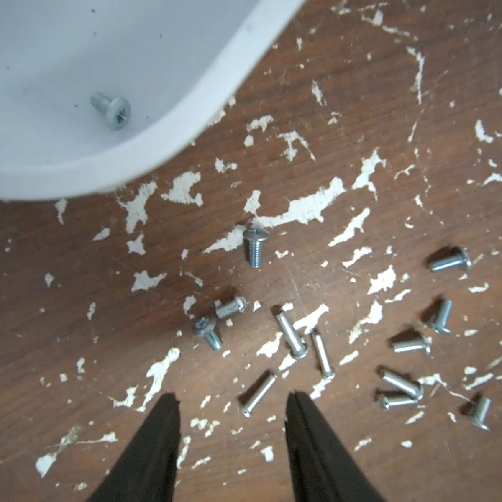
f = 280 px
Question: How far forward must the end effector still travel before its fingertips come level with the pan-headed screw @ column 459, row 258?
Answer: The pan-headed screw @ column 459, row 258: 5.5 cm.

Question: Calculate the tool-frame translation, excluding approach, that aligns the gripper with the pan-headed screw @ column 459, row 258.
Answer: The gripper should go 10.9 cm to the right and 2.3 cm up.

